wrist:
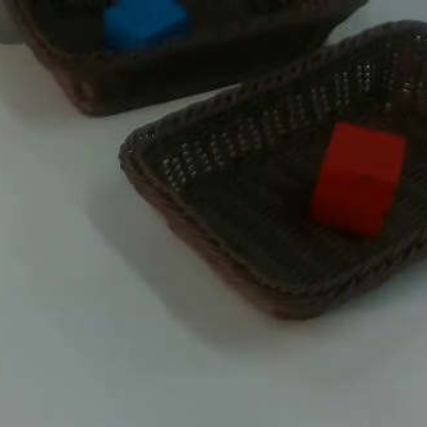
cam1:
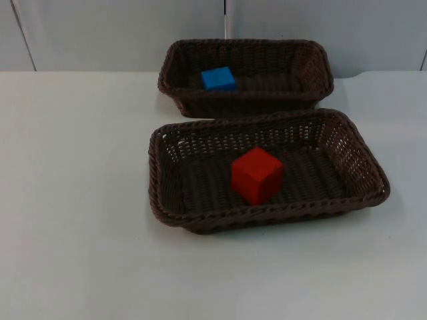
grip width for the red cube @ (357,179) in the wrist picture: 4.8cm
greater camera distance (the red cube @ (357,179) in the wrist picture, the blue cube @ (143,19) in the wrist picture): the blue cube
